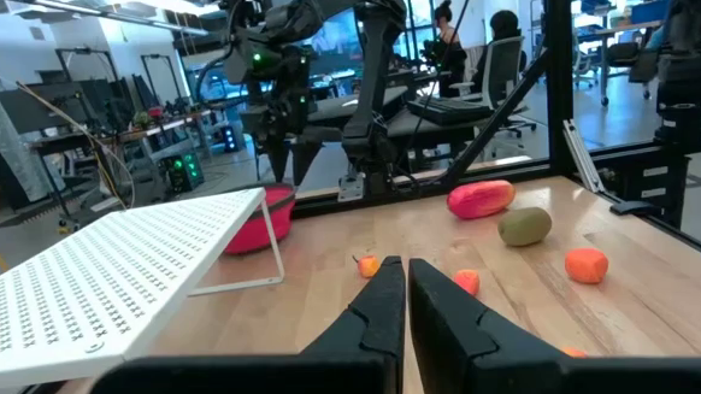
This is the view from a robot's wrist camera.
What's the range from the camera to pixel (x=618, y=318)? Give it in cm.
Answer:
35.3 cm
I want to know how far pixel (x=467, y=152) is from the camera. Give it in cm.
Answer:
74.1 cm
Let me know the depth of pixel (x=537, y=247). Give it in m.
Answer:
0.503 m
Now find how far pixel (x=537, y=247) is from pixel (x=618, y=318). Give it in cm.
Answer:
15.8 cm
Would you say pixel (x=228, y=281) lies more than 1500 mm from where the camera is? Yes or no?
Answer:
no
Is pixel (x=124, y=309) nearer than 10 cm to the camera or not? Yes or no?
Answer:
no
